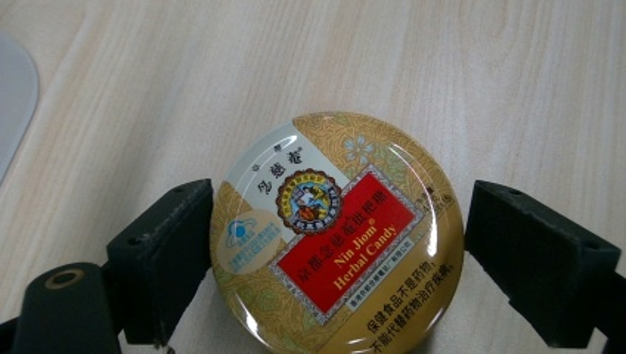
depth reading for the red label at <325, 264> (m) = 0.086
camera range to the round herbal candy tin at <337, 223> (m) = 0.088
width (the red label at <325, 264>) (m) = 0.015
the red label at <325, 264> length (m) = 0.036
